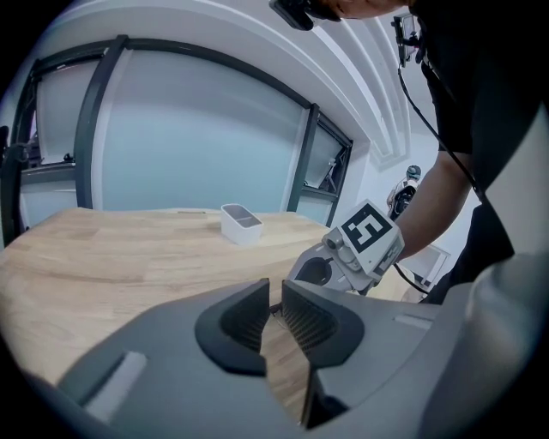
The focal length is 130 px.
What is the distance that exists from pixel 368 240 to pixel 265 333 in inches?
7.53

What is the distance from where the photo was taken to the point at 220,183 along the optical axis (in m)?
0.951

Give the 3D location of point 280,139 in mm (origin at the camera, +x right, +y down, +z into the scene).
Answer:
(65, -735, 1096)

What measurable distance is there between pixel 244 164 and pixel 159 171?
0.638m

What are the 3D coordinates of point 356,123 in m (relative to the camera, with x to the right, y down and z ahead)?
(0.953, -1.092, 1.150)

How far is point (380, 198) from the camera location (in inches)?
81.73

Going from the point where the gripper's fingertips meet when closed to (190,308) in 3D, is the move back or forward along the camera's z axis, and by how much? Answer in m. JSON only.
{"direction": "back", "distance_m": 0.051}

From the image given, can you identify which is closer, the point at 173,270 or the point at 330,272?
the point at 330,272

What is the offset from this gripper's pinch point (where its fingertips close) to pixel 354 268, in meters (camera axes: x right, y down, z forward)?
(0.100, 0.015, 0.041)

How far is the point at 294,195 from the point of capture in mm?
1305

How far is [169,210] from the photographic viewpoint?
0.490 metres

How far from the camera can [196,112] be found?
25.69 inches

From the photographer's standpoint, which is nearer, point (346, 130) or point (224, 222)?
point (224, 222)

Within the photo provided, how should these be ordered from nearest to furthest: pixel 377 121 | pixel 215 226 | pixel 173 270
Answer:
pixel 173 270 → pixel 215 226 → pixel 377 121

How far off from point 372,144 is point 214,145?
6.935 feet

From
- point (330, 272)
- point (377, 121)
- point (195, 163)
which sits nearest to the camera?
point (330, 272)

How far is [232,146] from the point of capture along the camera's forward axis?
0.893 m

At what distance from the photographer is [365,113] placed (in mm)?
1097

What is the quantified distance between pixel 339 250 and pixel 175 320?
0.649ft

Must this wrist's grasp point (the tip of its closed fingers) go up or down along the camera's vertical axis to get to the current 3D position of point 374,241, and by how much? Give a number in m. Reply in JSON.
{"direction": "up", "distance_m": 0.025}

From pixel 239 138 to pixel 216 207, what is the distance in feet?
1.916

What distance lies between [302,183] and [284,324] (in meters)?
1.283

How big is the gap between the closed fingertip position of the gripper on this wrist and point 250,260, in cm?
22.5

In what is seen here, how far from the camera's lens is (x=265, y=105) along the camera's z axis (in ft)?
2.926

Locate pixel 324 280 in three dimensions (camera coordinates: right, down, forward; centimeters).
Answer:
(7.8, 9.7, 18.0)

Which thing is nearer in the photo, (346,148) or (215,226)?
(215,226)

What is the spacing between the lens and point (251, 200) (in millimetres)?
1162
